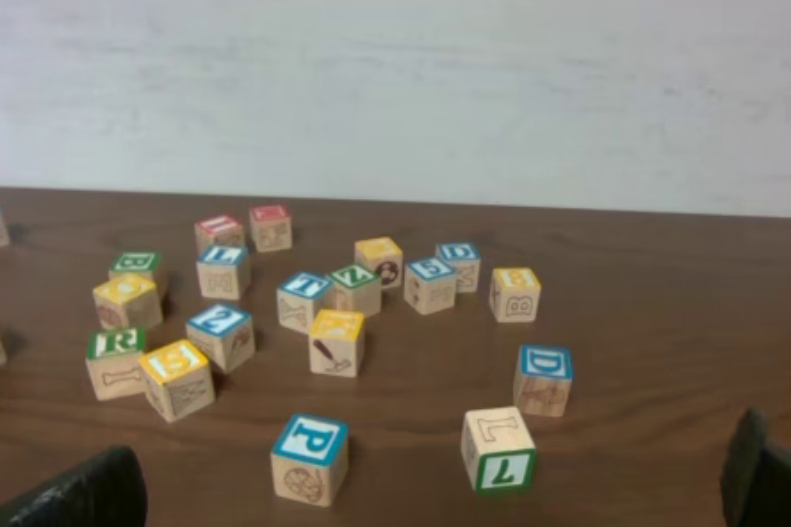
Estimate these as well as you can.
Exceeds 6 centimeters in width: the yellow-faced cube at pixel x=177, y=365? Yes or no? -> no
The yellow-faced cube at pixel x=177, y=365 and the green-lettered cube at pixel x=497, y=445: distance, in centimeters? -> ~18.1 centimeters
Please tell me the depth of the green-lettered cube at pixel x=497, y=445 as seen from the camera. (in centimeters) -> ~28.7 centimeters
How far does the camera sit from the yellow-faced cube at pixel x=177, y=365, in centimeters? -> ~32.1 centimeters
